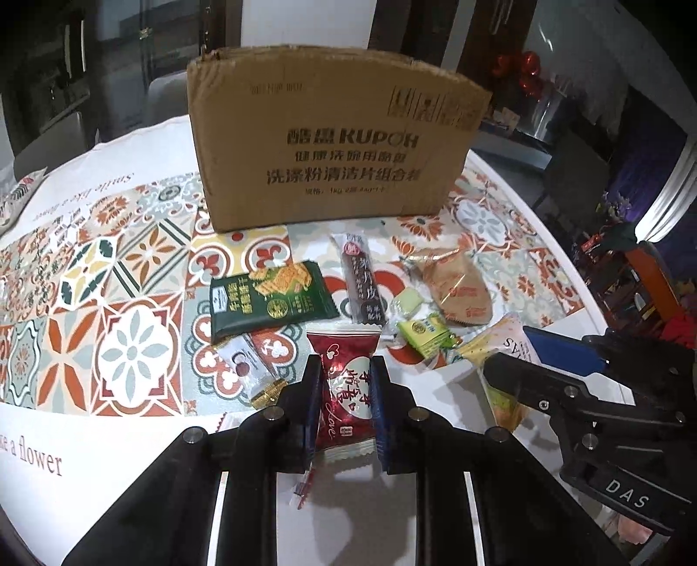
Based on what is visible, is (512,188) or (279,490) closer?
(279,490)

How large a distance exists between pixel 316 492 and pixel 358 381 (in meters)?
0.080

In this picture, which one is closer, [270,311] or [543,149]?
[270,311]

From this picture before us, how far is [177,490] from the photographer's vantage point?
44 mm

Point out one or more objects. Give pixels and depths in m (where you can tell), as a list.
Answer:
- long dark brown bar [364, 283]: 0.189 m
- green cracker packet [272, 301]: 0.177 m
- brown cardboard box [331, 144]: 0.173 m
- red candy packet [346, 394]: 0.112 m
- bench [109, 444]
- pale green candy [407, 303]: 0.193 m

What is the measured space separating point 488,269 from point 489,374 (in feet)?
0.529

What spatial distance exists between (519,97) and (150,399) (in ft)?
9.817

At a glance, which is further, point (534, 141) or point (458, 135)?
point (534, 141)

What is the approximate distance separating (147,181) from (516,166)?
9.811 feet

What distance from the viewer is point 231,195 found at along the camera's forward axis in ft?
0.616

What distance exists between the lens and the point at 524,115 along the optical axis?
190.7cm

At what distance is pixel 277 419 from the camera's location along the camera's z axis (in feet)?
0.250

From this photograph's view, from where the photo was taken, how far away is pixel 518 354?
11.9 centimetres

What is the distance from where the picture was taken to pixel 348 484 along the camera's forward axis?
0.129m

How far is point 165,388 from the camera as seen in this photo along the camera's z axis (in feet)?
0.465

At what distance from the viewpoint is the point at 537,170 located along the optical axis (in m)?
2.175

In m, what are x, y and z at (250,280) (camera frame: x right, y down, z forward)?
(-0.068, -0.011, 0.183)

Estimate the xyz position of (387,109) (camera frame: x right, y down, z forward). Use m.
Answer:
(0.030, -0.133, 0.155)
